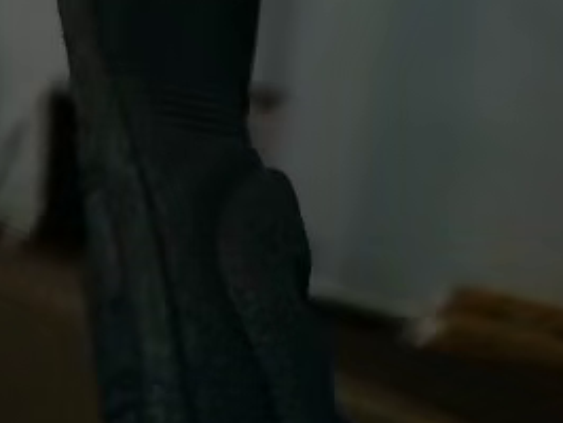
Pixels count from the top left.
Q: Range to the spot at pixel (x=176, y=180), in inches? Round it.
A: 3 inches
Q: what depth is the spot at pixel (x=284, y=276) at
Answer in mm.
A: 80 millimetres
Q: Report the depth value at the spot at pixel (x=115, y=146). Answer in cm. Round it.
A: 9 centimetres
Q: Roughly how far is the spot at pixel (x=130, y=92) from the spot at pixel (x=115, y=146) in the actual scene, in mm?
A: 9 millimetres
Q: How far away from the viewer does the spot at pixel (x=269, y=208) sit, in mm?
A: 86 millimetres
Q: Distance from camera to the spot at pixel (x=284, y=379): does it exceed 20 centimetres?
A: No
